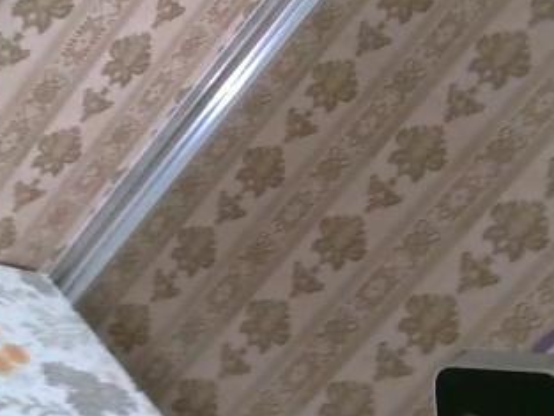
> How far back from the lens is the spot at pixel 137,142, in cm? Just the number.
89.2
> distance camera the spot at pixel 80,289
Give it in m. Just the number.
0.930
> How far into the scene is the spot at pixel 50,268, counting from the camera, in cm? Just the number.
92.1
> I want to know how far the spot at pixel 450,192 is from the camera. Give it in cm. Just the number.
79.0
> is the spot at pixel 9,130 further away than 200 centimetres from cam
No
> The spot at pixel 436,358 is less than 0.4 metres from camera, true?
No
